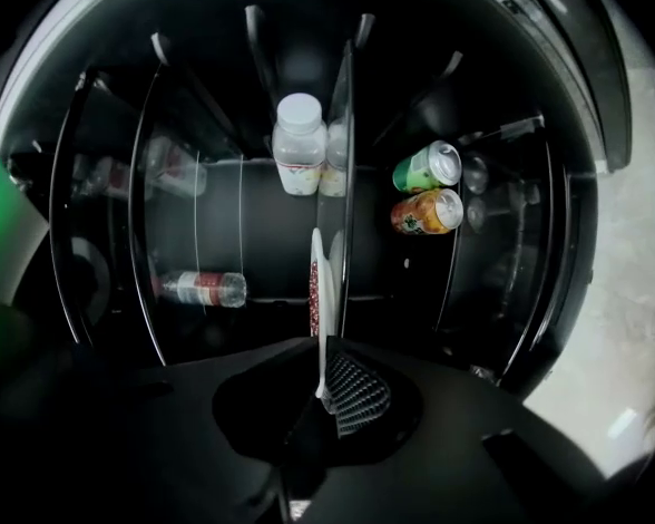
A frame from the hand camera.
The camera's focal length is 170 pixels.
the bottle @ [299, 139] camera depth: 15 cm
depth to the spot at pixel [419, 126]: 16 cm
the spot at pixel [396, 215] distance from viewpoint: 28 cm
distance camera to the spot at pixel [462, 251]: 22 cm
the spot at pixel [374, 211] distance to camera: 33 cm
the spot at pixel [318, 113] distance to camera: 12 cm
depth of the spot at pixel [410, 219]: 24 cm
the spot at pixel [242, 194] depth estimate: 28 cm
